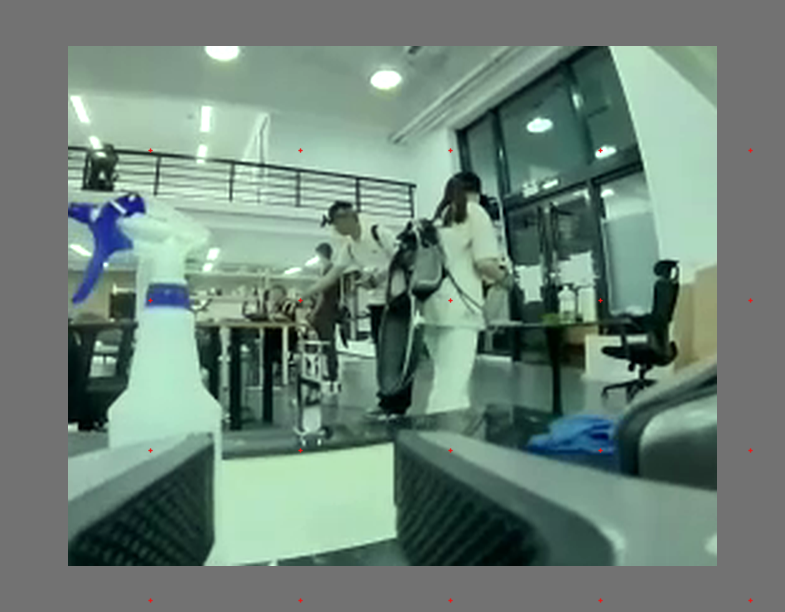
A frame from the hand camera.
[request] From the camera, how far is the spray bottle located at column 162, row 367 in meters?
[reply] About 0.21 meters from the camera.
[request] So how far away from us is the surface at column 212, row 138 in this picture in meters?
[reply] I'd say 6.41 meters.
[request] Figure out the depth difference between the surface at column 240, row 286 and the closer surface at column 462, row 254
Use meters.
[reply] 4.15 meters farther.
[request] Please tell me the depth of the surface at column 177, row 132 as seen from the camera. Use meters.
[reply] Estimated at 6.12 meters.
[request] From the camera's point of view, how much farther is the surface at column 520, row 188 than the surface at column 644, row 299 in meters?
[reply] Estimated 1.44 meters.
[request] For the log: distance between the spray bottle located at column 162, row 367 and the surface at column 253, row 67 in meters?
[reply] Close to 6.75 meters.
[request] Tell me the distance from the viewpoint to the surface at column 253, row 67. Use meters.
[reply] 5.25 meters, roughly.
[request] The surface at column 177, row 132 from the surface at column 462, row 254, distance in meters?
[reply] Just about 6.93 meters.
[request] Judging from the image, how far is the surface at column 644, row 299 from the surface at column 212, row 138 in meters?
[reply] Roughly 7.50 meters in a straight line.
